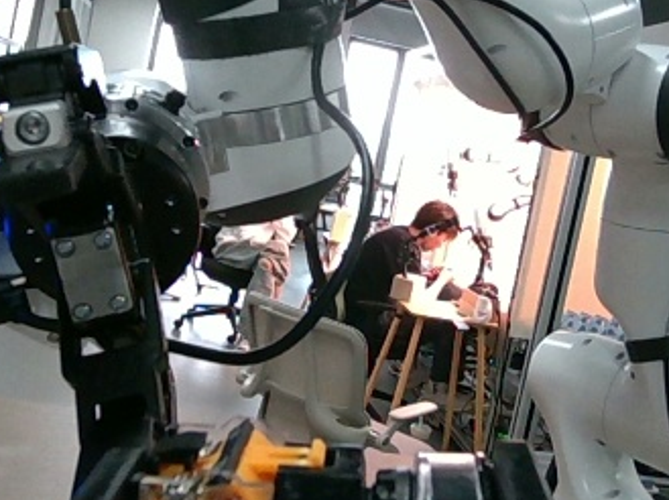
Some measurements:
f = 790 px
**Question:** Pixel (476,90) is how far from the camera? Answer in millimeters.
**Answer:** roughly 626 mm

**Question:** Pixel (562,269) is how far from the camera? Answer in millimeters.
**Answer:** roughly 1397 mm

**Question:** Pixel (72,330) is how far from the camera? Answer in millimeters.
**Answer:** roughly 337 mm

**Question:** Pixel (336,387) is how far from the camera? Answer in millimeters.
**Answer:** roughly 2139 mm

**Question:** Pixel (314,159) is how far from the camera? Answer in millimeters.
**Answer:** roughly 424 mm

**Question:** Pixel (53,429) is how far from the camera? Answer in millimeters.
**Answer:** roughly 1343 mm

